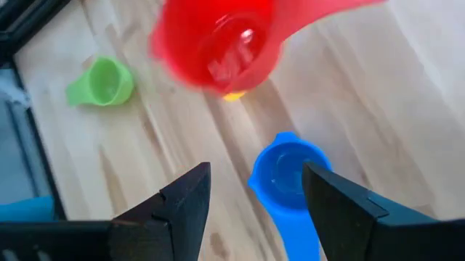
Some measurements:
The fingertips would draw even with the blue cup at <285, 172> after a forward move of 5.5 in.
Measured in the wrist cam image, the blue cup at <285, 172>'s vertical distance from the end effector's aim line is 3.2 in down.
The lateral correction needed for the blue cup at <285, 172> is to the right.
